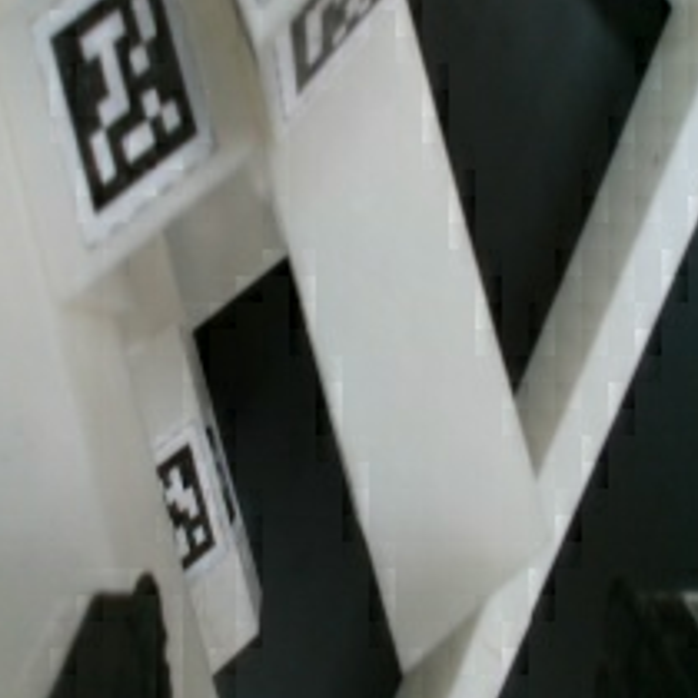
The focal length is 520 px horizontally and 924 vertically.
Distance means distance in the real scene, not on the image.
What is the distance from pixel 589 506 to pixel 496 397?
18.0 cm

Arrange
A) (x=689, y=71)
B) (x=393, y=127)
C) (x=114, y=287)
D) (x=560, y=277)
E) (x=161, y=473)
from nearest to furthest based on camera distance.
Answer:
(x=393, y=127) → (x=114, y=287) → (x=161, y=473) → (x=689, y=71) → (x=560, y=277)

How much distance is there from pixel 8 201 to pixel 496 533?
3.72 inches

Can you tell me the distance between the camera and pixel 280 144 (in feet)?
0.313

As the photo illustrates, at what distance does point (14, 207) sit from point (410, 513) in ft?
0.255

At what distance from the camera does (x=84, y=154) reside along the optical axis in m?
0.092

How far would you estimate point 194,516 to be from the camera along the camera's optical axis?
0.532ft

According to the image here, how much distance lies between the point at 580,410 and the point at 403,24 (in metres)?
0.143

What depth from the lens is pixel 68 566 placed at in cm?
10.1

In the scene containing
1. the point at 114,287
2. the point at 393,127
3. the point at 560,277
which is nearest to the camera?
the point at 393,127

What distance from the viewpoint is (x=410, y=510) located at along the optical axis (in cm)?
9.7

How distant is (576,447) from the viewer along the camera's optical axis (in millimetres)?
206

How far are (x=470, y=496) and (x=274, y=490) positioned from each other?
0.133m

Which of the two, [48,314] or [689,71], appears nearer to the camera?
[48,314]

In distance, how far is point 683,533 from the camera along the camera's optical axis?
0.862ft

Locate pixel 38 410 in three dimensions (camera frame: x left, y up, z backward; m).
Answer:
(0.058, -0.007, -0.099)

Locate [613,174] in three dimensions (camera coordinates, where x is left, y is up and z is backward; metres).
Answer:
(-0.109, 0.040, -0.217)

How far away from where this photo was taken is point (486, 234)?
0.216 metres

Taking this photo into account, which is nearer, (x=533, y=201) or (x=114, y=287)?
(x=114, y=287)

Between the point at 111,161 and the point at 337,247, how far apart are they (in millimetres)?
41

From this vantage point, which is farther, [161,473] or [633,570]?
[633,570]

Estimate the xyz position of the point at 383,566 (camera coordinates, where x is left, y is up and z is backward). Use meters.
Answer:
(-0.006, -0.023, -0.097)

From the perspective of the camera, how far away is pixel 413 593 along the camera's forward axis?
97 millimetres
